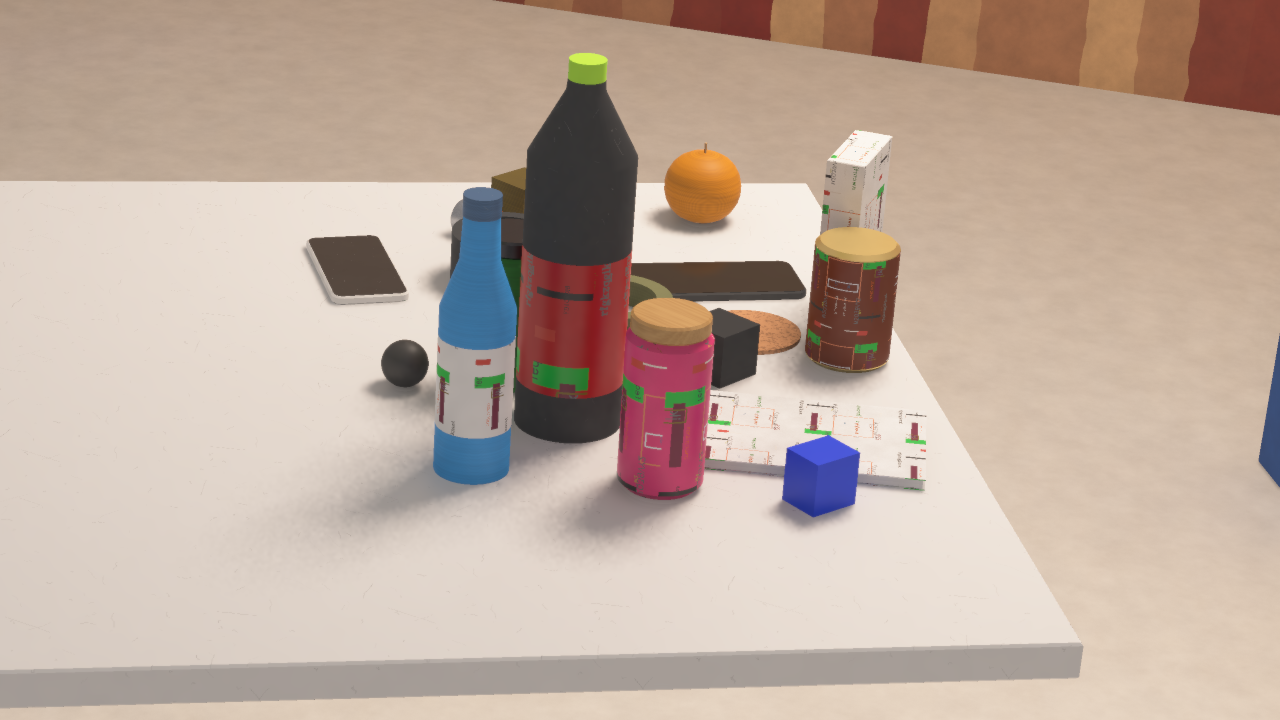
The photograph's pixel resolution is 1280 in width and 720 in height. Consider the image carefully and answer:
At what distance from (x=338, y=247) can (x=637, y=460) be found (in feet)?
1.778

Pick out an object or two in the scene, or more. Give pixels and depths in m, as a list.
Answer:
- bottle [476,352]: 2.167 m
- ball [404,363]: 2.346 m

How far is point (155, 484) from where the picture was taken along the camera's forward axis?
7.148ft

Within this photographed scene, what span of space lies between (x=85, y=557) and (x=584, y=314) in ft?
1.448

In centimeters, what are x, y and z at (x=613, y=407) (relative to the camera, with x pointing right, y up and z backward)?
(-2.2, -3.9, -230.0)

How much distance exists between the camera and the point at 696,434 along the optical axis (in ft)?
7.190

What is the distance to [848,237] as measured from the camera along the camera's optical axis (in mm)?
2447

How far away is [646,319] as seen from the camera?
7.087ft

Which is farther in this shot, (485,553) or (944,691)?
(944,691)

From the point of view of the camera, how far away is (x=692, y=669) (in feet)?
6.554

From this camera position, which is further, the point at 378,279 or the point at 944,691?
the point at 944,691

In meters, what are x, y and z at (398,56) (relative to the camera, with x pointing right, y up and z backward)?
(-0.471, 0.592, -5.530)

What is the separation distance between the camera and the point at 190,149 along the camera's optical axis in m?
4.978

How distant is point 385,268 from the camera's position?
258.5 centimetres

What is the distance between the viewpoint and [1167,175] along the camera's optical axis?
203.84 inches

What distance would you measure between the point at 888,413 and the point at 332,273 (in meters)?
0.541

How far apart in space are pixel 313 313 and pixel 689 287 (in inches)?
13.60

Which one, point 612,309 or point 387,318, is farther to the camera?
point 387,318
